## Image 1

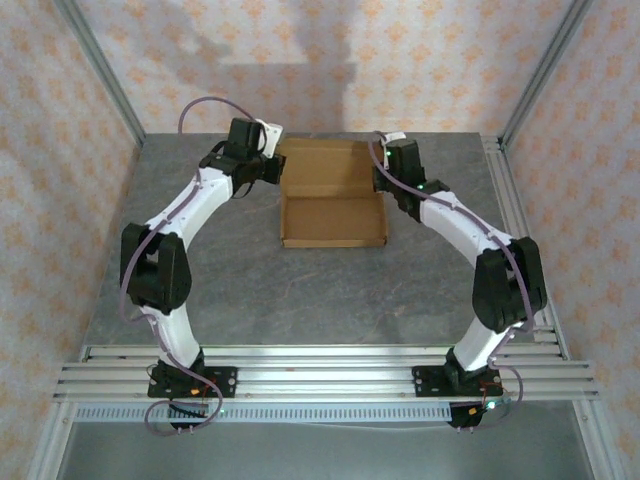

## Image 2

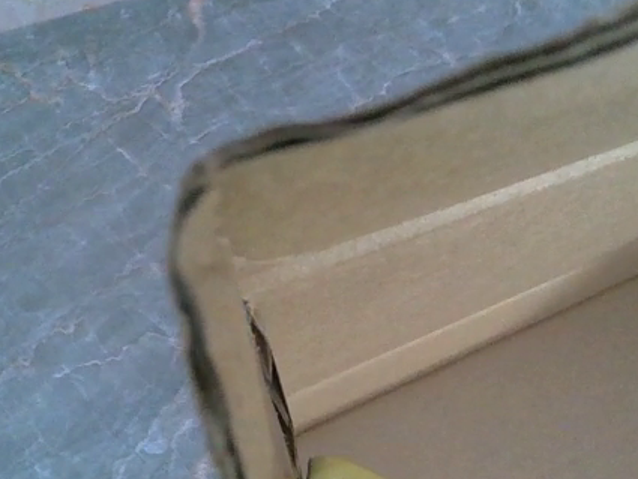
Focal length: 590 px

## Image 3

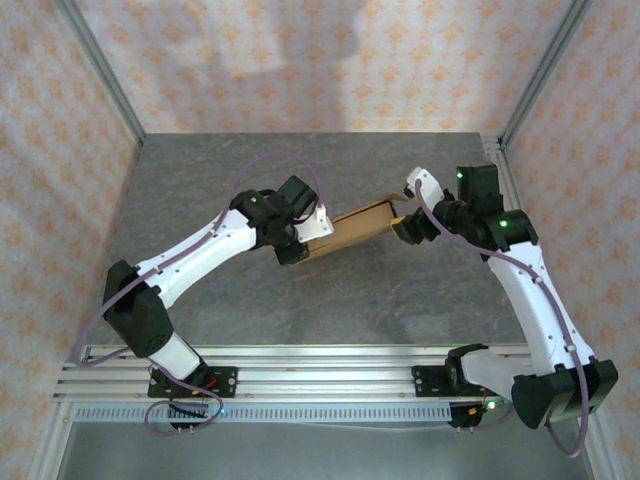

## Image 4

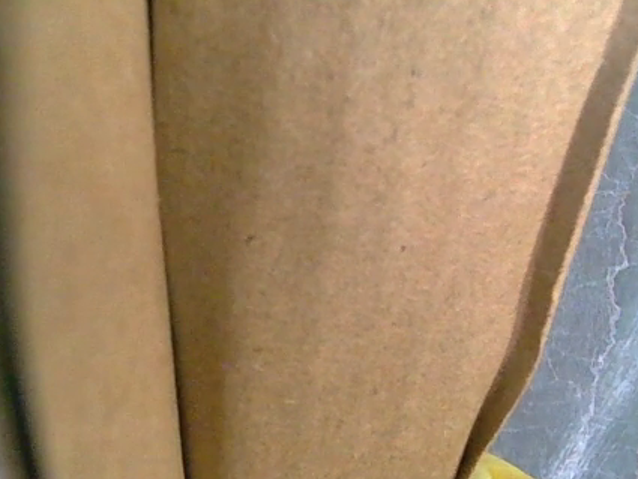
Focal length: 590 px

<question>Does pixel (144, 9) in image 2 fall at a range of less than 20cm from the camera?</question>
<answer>nope</answer>
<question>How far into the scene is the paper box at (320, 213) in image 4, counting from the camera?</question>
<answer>Approximately 5.4cm.</answer>
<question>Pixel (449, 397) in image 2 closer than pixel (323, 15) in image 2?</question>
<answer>yep</answer>
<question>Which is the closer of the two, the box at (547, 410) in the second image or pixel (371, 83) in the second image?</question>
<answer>The box at (547, 410) in the second image is closer.</answer>
